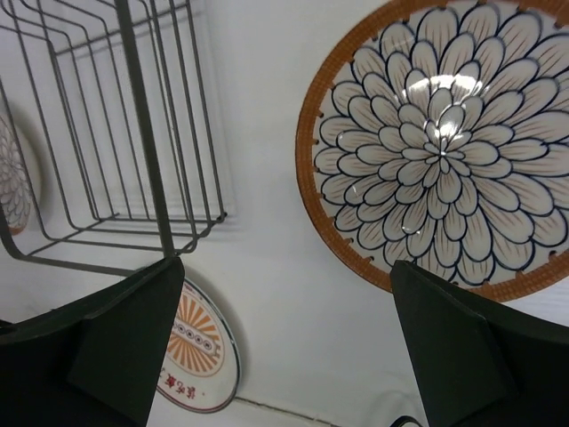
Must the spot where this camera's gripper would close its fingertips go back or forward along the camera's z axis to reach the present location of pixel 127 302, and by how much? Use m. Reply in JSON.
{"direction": "back", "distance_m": 0.049}

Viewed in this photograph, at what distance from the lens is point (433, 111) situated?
244 mm

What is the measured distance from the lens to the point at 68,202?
1.595ft

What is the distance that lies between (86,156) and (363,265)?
374 mm

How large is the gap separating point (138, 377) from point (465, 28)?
25.1 cm

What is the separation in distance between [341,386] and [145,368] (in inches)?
11.23

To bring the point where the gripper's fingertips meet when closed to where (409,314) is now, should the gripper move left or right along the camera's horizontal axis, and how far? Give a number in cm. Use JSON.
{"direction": "right", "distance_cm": 4.6}

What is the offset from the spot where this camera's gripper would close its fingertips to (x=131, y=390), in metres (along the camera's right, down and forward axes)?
(-0.045, 0.030, -0.046)

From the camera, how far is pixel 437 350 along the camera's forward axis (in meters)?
0.104

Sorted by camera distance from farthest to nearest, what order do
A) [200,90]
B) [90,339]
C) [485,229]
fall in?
[200,90]
[485,229]
[90,339]

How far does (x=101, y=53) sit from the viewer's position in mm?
379

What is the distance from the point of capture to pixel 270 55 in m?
0.290

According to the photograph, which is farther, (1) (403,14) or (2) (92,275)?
(2) (92,275)

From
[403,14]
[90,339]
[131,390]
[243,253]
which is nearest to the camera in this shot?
[90,339]

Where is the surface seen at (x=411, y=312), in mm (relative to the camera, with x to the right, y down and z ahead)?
(43, 34, 126)

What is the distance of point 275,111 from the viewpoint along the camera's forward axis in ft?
0.991

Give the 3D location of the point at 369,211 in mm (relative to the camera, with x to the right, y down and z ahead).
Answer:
(62, -5, 279)

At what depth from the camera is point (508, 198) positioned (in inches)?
9.32

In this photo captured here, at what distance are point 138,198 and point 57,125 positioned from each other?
0.160 metres

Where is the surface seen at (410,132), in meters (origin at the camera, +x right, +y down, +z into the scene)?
(0.087, -0.062, 0.255)

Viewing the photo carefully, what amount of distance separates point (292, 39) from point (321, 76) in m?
0.060

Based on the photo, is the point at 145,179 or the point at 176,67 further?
the point at 145,179

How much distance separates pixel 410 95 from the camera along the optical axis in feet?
0.812

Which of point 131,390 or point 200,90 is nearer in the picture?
point 131,390

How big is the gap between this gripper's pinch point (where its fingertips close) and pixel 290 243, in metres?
0.184

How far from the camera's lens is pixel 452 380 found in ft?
0.309

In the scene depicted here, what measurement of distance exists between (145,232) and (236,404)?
0.787 feet
